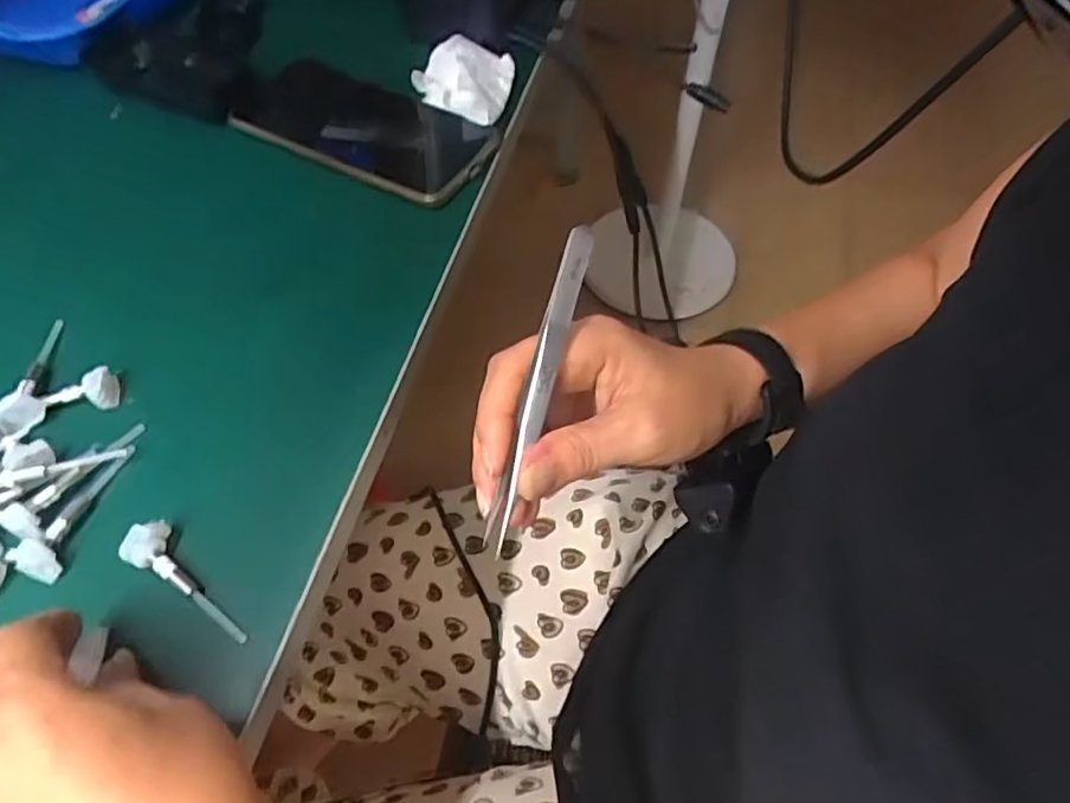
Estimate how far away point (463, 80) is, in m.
0.442
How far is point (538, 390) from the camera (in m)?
0.271
